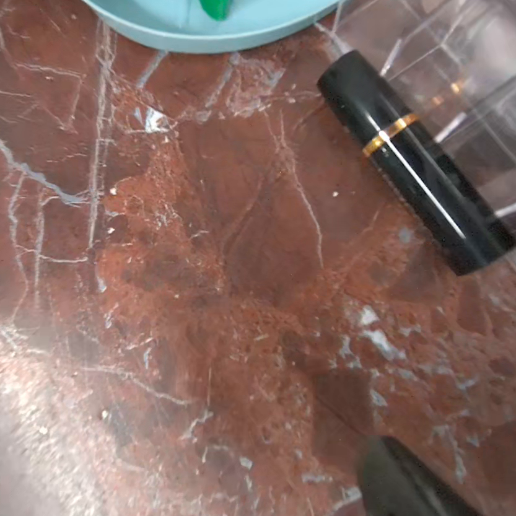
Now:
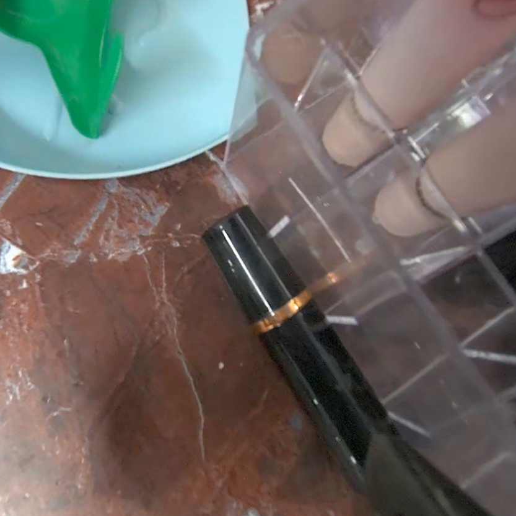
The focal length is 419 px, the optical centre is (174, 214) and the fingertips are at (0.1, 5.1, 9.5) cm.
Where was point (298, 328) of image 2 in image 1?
[407, 141]
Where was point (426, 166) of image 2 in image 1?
out of view
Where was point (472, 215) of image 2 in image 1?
out of view
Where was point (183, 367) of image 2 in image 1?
[302, 196]
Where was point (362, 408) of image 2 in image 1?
[467, 200]
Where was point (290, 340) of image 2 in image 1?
[401, 149]
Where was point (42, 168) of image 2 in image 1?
[182, 41]
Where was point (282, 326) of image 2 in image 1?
[392, 140]
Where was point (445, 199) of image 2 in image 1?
out of view
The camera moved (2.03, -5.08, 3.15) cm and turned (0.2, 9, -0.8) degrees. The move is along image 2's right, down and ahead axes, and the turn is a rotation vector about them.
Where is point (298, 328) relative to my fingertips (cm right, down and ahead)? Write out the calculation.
Same point in image 1: (407, 141)
Lens distortion: small
Corrected for the turn = (407, 141) rotated by (-0.2, -9, 0.8) degrees = (328, 150)
Shift in y = 150 - 328 = -178 px
Pixels from centre = 150 - 214 = -64 px
Depth = (focal length × move down - pixels from centre × move ahead) / shift = (419 × (-5.08) - (-64) × 3.15) / (-178) = (-2128.52 - (-201.6)) / (-178) = -1926.92 / (-178) = 10.8 cm
Right of the camera ≈ 3.2 cm
Down from the camera ≈ 2.7 cm
Offset = (right, down, depth) - fingertips = (3.2, 2.7, 10.8) - (0.1, 5.1, 9.5) = (3.1, -2.4, 1.3) cm
Would the fingertips close on that exact spot? no
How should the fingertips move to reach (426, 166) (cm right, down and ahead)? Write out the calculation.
Same point in image 1: out of view, so can't triangulate
Depth ≈ 11.0 cm
Right of the camera = (x - centre x) × depth / focal length = (426 - 174) × 11.0 / 419 = 6.6 cm
Down from the camera = (y - centre y) × depth / focal length = (166 - 214) × 11.0 / 419 = -1.3 cm
Offset = (right, down, depth) - fingertips = (6.6, -1.3, 11.0) - (0.1, 5.1, 9.5) = (6.5, -6.4, 1.5) cm
Would the fingertips close on that exact spot? no
